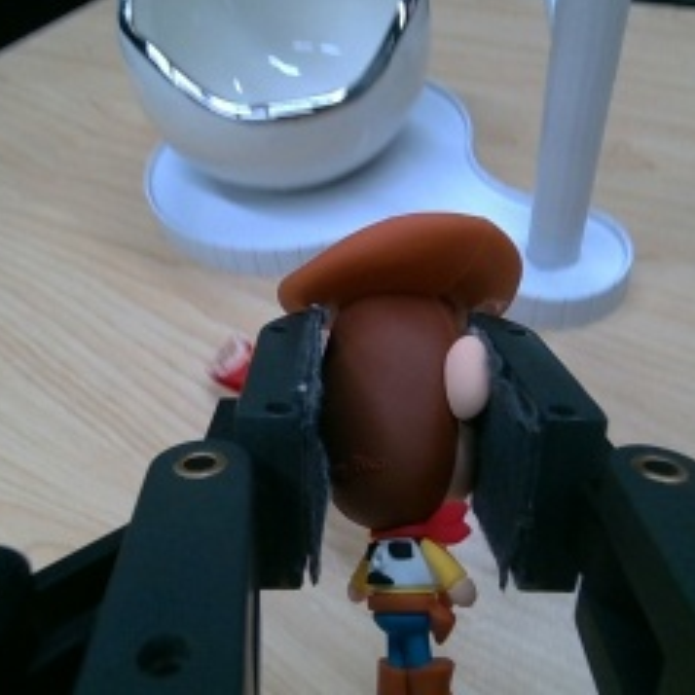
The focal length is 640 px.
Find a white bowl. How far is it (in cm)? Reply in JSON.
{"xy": [278, 77], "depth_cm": 32.0}
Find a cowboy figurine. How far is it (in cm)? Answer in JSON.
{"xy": [424, 267], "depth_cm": 9.7}
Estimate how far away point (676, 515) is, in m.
0.061
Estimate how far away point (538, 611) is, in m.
0.173
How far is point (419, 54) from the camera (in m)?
0.261
